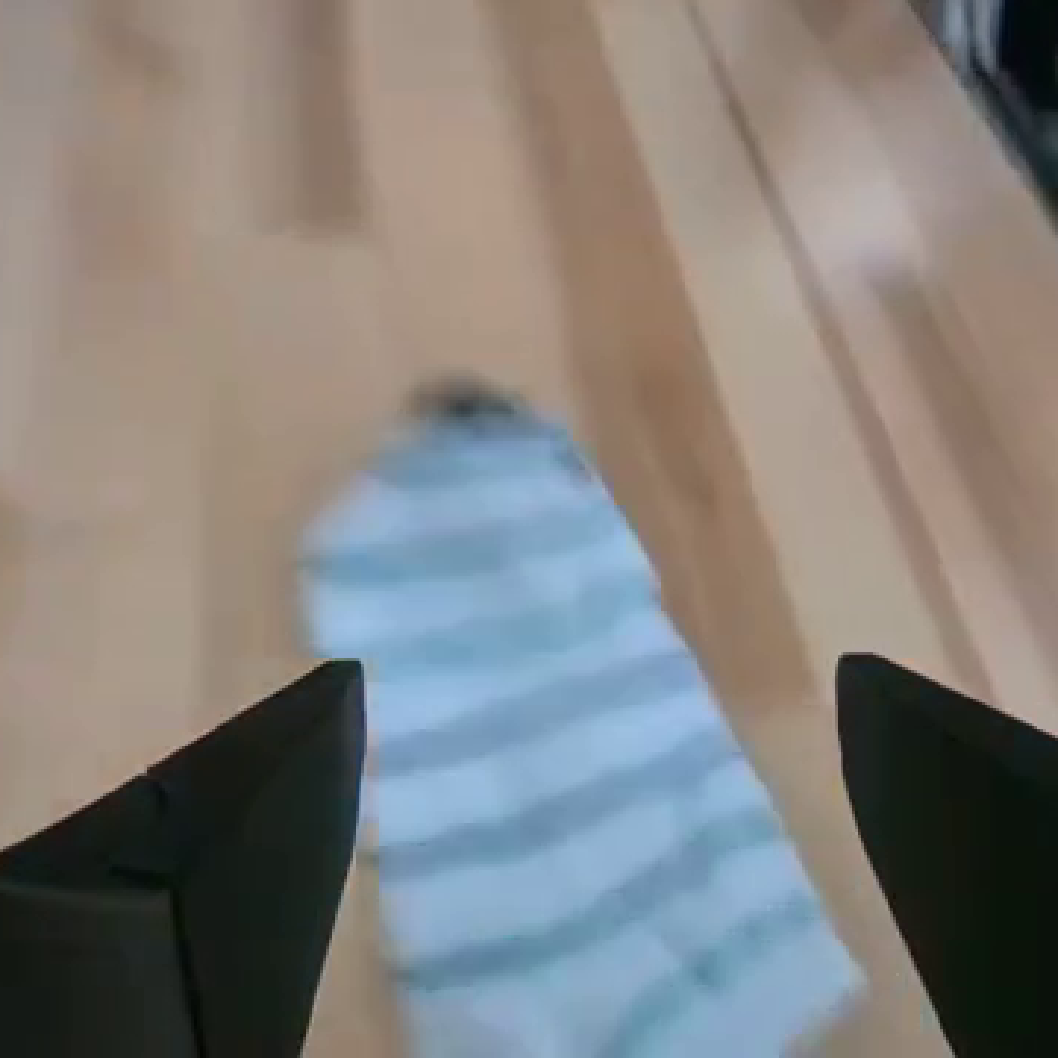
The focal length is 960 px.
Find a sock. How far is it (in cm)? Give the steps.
Location: (536, 768)
Edges: (373, 847), (703, 679)
Apparent size = sqrt((703 - 373)**2 + (847 - 679)**2) = 370 px
Physical size ~ 8.2 cm
Distance from the camera = focal length * physical size / apparent size = 960 * 8.2 / 370 = 21.3 cm
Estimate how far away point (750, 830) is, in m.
0.203
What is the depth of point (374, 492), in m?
0.241
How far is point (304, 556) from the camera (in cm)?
22.8
